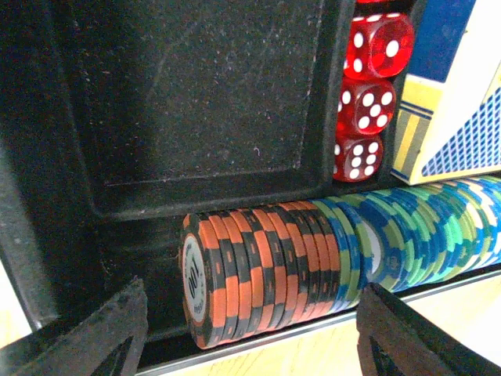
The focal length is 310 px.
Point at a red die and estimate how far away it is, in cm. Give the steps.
Position in the image: (381, 38)
Edges: (347, 46), (412, 46)
Apparent span = 412 - 347 = 65 px
Physical span ≈ 2.0 cm
Depth = focal length * physical span / apparent span = 310 * 2.0 / 65 = 9.5 cm
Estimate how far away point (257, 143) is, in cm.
10.6
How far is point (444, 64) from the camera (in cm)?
9.2
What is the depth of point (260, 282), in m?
0.088
